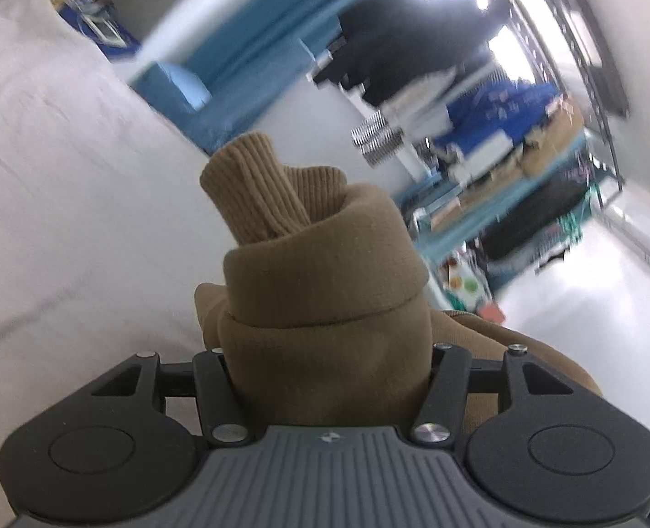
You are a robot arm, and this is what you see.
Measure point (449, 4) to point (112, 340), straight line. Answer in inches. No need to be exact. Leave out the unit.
61
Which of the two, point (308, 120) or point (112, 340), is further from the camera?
point (308, 120)
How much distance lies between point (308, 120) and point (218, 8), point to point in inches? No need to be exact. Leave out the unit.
39
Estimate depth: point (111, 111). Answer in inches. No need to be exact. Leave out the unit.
22
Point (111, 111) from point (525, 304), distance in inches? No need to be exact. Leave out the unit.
96
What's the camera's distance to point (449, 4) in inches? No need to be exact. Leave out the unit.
41
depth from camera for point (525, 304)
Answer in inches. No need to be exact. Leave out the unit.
81
